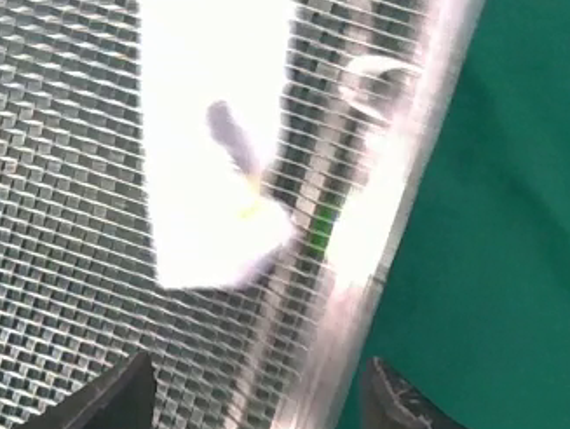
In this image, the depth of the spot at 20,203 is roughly 24.5 cm.
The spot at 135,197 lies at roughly 24.3 cm from the camera.
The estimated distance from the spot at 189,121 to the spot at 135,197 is 3.3 cm.
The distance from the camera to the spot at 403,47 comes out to 24.1 cm.
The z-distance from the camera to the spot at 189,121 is 24.0 cm.
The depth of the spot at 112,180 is 24.3 cm.
